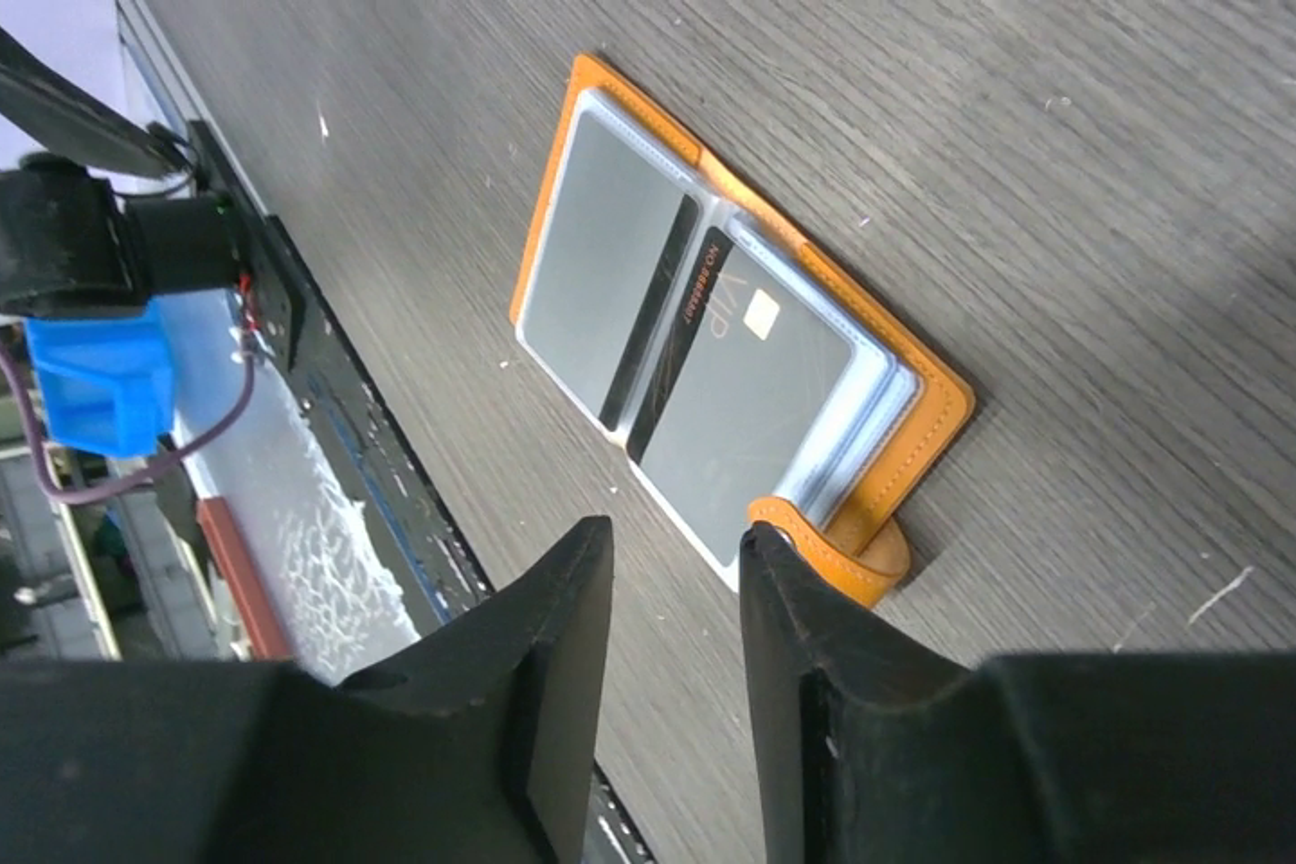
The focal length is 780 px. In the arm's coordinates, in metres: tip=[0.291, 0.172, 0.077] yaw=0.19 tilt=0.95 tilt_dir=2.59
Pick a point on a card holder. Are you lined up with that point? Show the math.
Card holder: pixel (852, 549)
Going straight down, the gripper lands at: (850, 466)
Offset right in the image ≈ 0.001 m
Offset up in the image ≈ -0.023 m
Image right, in the arm's axes = (cos(yaw), sin(yaw)) = (cos(0.19), sin(0.19)) = (0.982, 0.189)
Image up, in the arm's axes = (-sin(yaw), cos(yaw)) = (-0.189, 0.982)
Move = offset right × image right + offset up × image up = 0.001 × (0.982, 0.189) + (-0.023) × (-0.189, 0.982) = (0.005, -0.022) m
New position = tip + move = (0.291, 0.172) + (0.005, -0.022) = (0.296, 0.150) m
Length of the move = √(0.005² + (-0.022)²) = 0.023 m
Lined up (within 0.02 m)? 0.023 ≥ 0.02, so no
